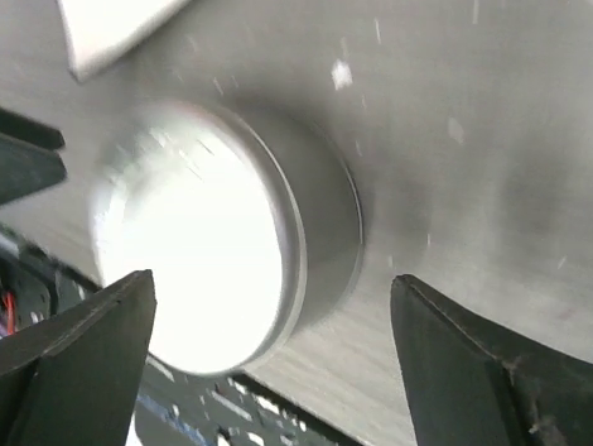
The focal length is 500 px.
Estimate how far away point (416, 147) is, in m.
0.228
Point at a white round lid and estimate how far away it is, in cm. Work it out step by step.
Position in the image: (186, 209)
Endpoints: (128, 143), (260, 346)
Size in pixels = sqrt((260 - 128)^2 + (346 - 143)^2) = 242 px
Real size ≈ 11.6 cm
Distance = focal length * real size / size in pixels = 500 * 11.6 / 242 = 24.0 cm
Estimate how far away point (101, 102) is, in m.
0.359
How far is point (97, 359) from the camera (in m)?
0.104
